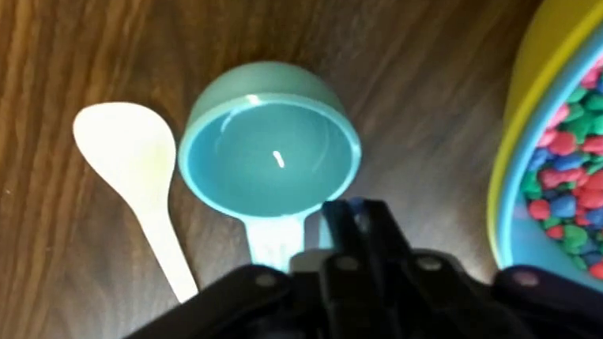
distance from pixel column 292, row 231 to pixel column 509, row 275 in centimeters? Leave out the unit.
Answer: 11.9
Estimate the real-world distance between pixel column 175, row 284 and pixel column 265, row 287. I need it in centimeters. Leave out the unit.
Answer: 17.2
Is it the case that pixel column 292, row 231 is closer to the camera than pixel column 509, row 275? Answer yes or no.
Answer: No
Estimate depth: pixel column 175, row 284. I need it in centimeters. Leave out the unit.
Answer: 27.6
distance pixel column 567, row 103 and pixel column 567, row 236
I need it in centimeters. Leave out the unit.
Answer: 5.7
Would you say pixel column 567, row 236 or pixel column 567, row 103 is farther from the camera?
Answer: pixel column 567, row 236
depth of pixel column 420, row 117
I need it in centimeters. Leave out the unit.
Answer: 23.4
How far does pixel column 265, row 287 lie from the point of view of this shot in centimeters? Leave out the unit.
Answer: 11.6
